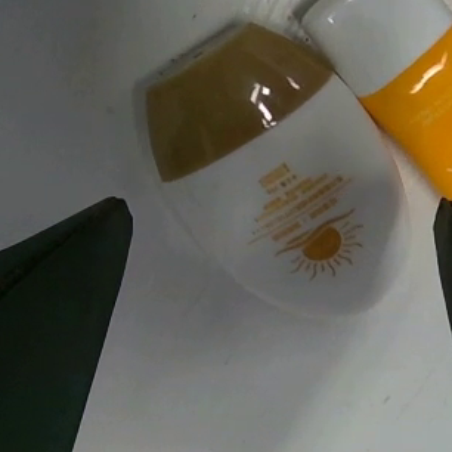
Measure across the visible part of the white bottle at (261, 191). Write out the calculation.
Real span ≈ 6.0 cm
Opposite edges: (197, 238), (367, 116)
Span in pixels = √((367 − 197)² + (238 − 116)²) = 209 px
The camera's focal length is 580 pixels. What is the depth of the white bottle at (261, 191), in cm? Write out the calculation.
Depth = focal length × real span / span in pixels = 580 × 6.0 / 209 = 16.7 cm
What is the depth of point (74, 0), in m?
0.157
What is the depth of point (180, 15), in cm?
16.3
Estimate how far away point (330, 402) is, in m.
0.217
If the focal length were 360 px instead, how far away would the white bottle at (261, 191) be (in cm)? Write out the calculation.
Depth = focal length × real span / span in pixels = 360 × 6.0 / 209 = 10.3 cm
